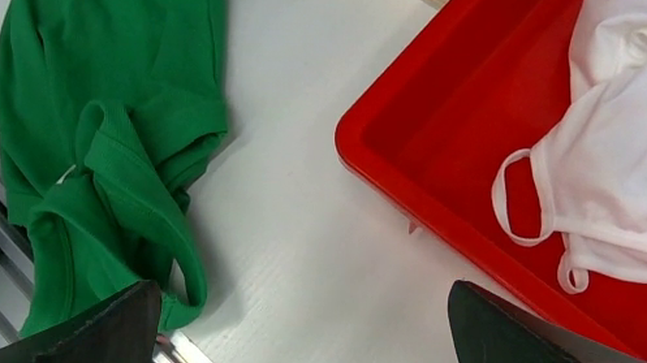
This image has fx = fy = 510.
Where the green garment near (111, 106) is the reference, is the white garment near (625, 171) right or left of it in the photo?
right

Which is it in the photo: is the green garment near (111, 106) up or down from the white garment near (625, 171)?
up

